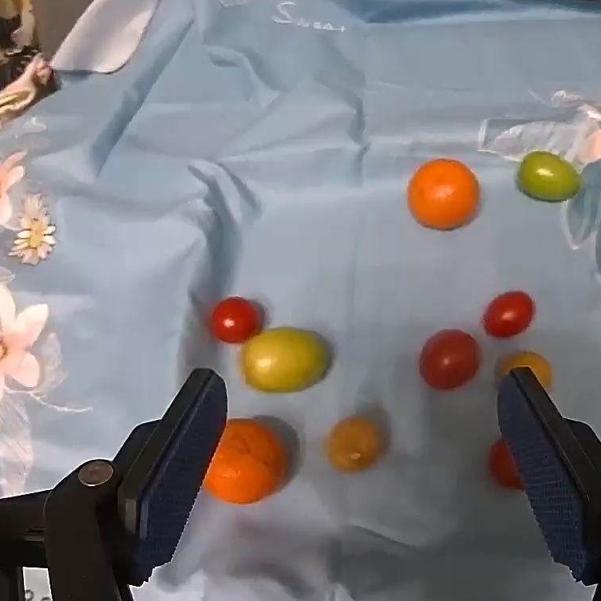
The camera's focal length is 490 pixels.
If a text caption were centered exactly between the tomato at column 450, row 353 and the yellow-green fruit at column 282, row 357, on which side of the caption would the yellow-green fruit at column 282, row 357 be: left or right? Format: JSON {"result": "left"}
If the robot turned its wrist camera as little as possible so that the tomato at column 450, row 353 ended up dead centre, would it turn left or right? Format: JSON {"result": "right"}
